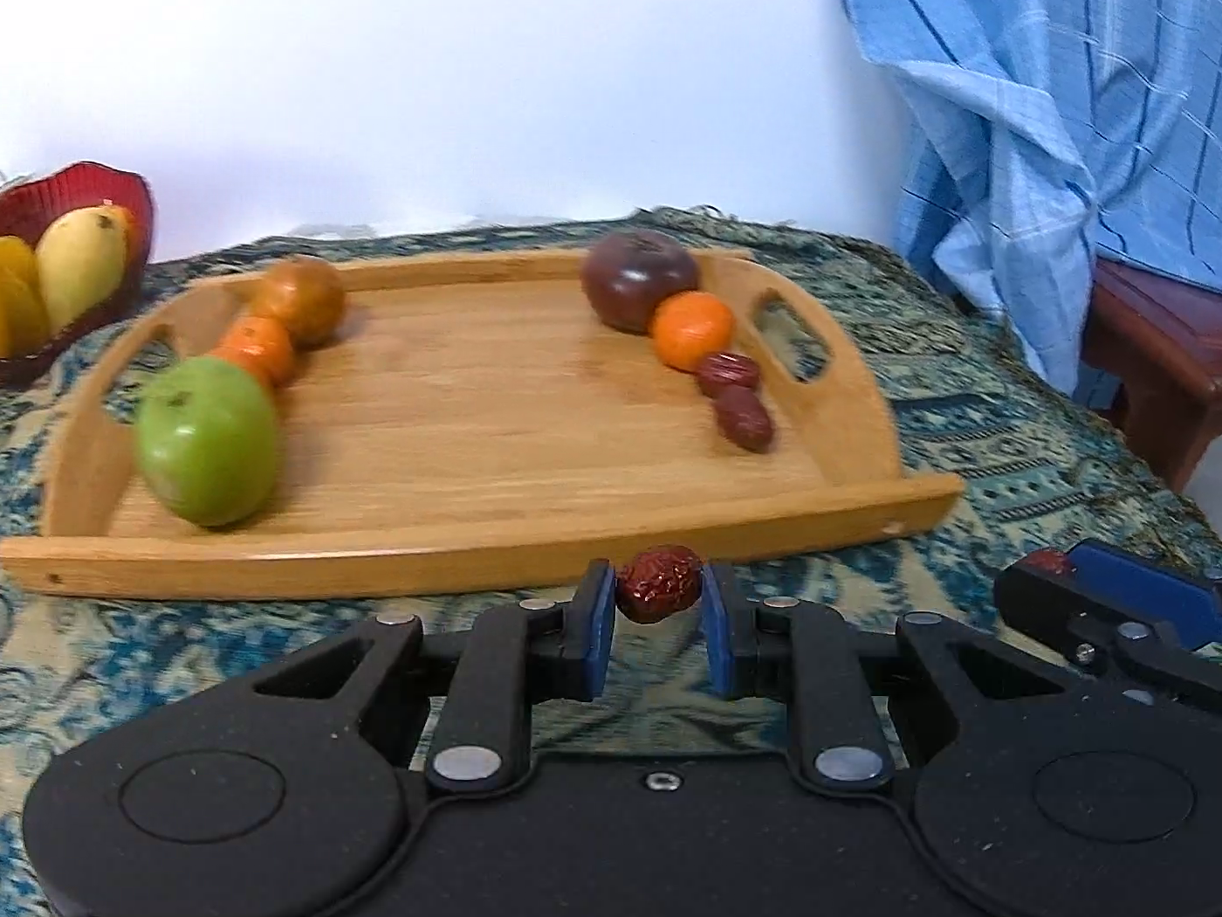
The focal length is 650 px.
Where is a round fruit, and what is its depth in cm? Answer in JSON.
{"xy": [628, 274], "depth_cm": 32.7}
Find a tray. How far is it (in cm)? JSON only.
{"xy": [478, 436], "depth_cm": 26.3}
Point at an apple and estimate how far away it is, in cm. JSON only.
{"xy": [207, 439], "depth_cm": 17.5}
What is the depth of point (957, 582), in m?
0.23
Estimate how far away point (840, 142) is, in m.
0.67
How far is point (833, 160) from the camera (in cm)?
67.8
